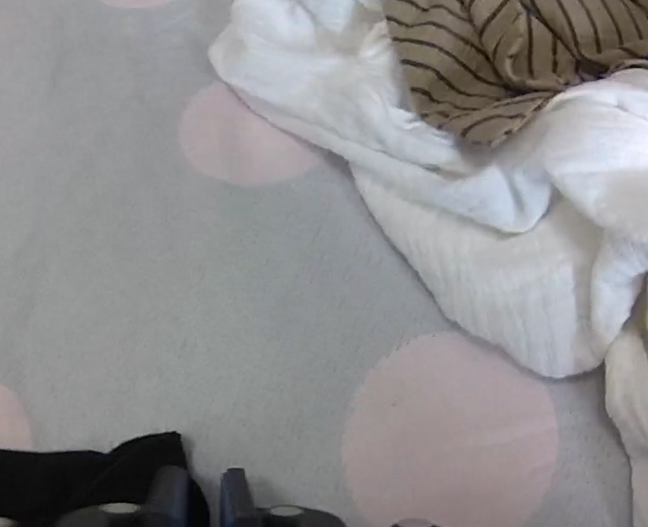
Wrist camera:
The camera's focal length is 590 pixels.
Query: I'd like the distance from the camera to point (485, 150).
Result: 0.191 meters
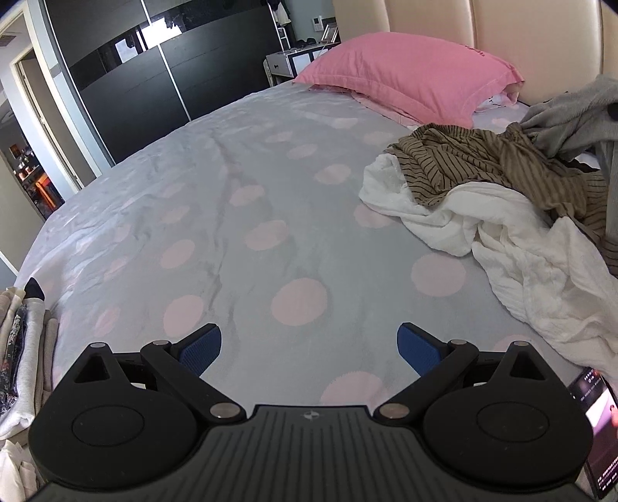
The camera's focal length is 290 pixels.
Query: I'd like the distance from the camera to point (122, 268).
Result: 0.512 meters
